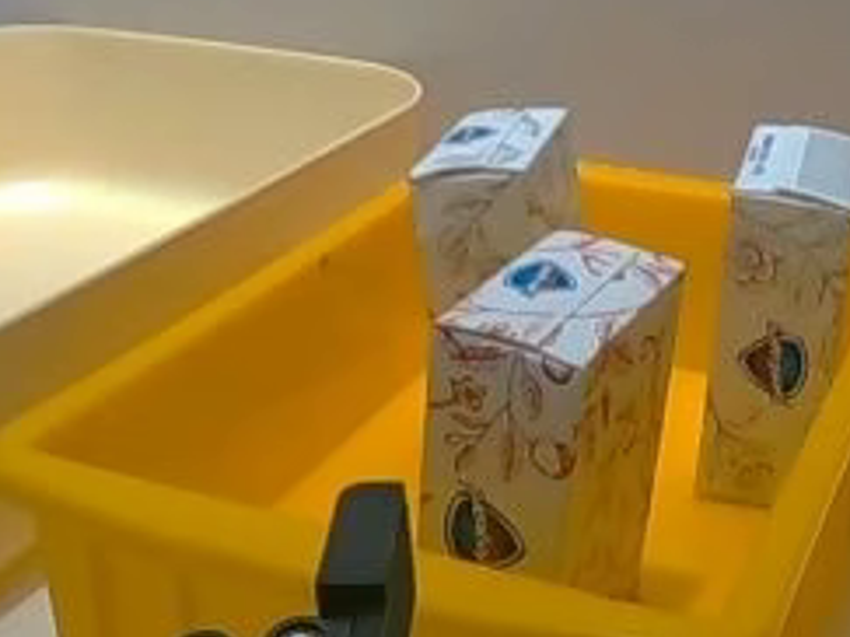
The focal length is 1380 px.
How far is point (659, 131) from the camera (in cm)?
54.7
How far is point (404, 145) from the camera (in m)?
0.529
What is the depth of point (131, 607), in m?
0.299
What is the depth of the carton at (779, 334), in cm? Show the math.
Real span ~ 11.1 cm
Endpoints: (758, 501), (806, 126)
Span in the image = sqrt((806 - 758)**2 + (501 - 126)**2) = 378 px
Distance from the camera = focal length * real span / span in the image = 1380 * 11.1 / 378 = 40.5 cm
